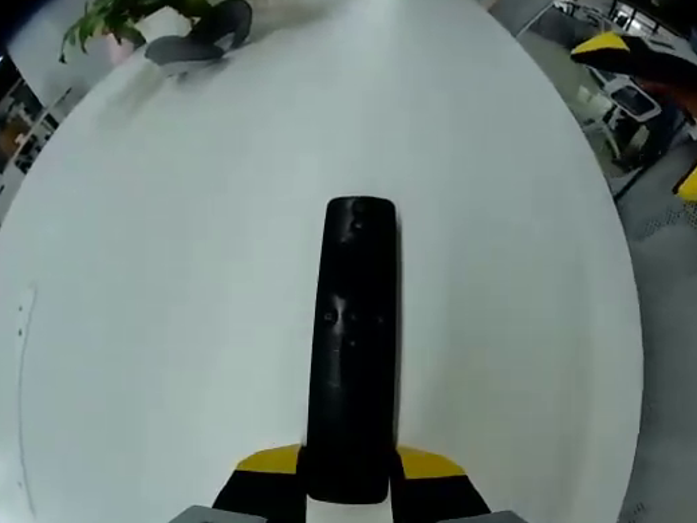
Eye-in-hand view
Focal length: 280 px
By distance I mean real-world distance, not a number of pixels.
[request] how far apart pixel <389, 156> and pixel <453, 196>
[reply] 0.053m
[request] So how far away from us is pixel <504, 323> in this picture?
[reply] 0.138m
[request] Pixel <389, 156> — depth?
[reply] 0.189m
[request] How far from the camera would you say pixel <152, 381> is?
[reply] 0.133m
[request] how far apart pixel <382, 188> and pixel <504, 323>
[reply] 0.110m
[request] Which is the far one, pixel <166, 339> or pixel <453, 196>?
[reply] Pixel <453, 196>
[request] i need the depth for pixel <382, 188>
[reply] 0.177m
[request] At what distance from the camera does pixel <560, 271> appear?
[reply] 0.148m
